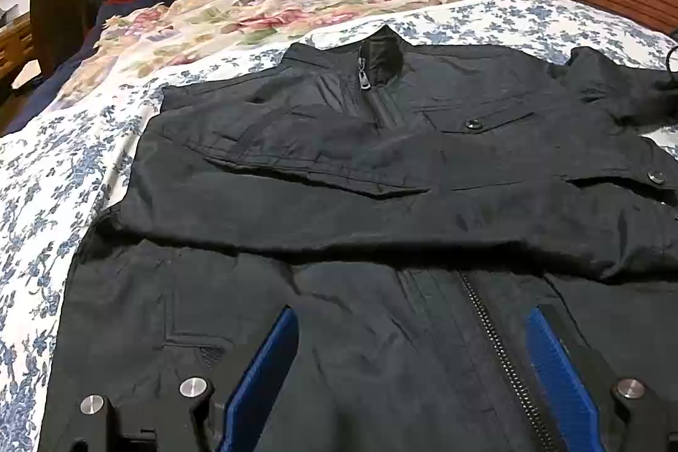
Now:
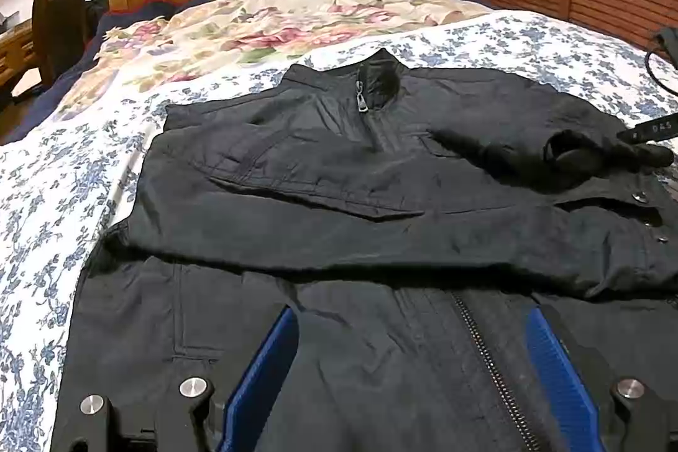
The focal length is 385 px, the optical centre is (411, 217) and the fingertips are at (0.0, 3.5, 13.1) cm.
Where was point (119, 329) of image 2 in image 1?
[110, 317]
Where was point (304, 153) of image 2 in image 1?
[304, 130]
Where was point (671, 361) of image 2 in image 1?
out of view
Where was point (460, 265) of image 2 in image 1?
[468, 245]
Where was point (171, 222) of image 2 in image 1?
[165, 205]
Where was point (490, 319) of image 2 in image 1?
[499, 302]
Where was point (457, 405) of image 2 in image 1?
[464, 396]
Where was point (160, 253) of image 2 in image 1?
[153, 236]
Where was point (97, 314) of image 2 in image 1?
[88, 302]
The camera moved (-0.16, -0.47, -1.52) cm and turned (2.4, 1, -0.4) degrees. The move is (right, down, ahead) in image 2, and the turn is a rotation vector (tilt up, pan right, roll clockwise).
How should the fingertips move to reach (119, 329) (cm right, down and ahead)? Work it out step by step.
In image 1: (110, 317)
Lens distortion: too large to triangulate
Estimated depth ≈ 19.1 cm
Right of the camera ≈ -19.2 cm
Down from the camera ≈ 7.4 cm
From the fingertips = (right, down, depth) - fingertips = (-19.2, 7.4, 19.1) - (0.0, 3.5, 13.1) = (-19.2, 3.9, 6.0) cm
Is that point where the fingertips would close? no
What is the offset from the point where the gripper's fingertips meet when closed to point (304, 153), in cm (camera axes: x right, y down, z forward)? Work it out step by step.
In image 1: (304, 130)
Lens distortion: small
Corrected for the turn = (304, 130) rotated by (-2.4, -1, 0.4) degrees = (298, 146)
Shift in y = 146 - 153 = -7 px, too small to triangulate
Estimated depth ≈ 34.0 cm
Right of the camera ≈ -9.8 cm
Down from the camera ≈ -5.9 cm
From the fingertips = (right, down, depth) - fingertips = (-9.8, -5.9, 34.0) - (0.0, 3.5, 13.1) = (-9.8, -9.4, 20.9) cm
Is that point where the fingertips would close? no
